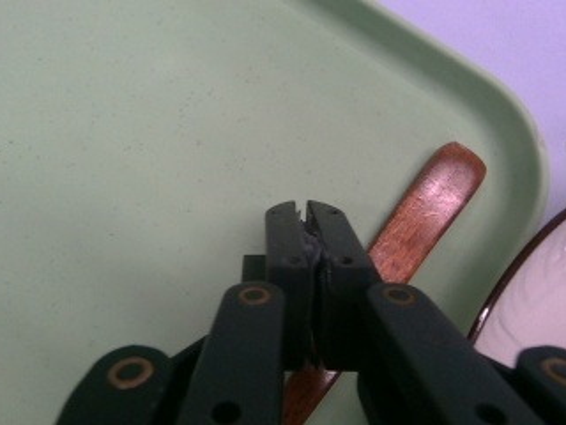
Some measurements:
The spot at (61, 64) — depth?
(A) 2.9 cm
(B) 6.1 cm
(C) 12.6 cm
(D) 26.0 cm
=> C
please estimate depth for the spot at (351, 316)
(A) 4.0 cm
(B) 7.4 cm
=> B
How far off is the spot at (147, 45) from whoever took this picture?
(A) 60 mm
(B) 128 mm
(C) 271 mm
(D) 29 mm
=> B
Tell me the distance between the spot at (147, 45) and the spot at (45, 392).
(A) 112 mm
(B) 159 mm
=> A
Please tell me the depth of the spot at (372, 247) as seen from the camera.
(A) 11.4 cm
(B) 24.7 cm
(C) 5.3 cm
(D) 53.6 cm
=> A
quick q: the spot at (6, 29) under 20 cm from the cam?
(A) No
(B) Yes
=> B
